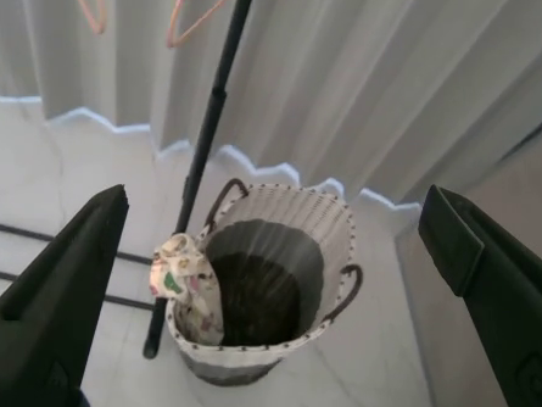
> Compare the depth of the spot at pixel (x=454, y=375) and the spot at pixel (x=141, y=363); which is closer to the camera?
The spot at pixel (x=141, y=363) sits closer.
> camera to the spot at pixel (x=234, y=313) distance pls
The depth is 116.9 cm.
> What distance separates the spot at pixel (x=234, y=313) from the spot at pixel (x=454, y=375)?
Looks like 68.1 cm.
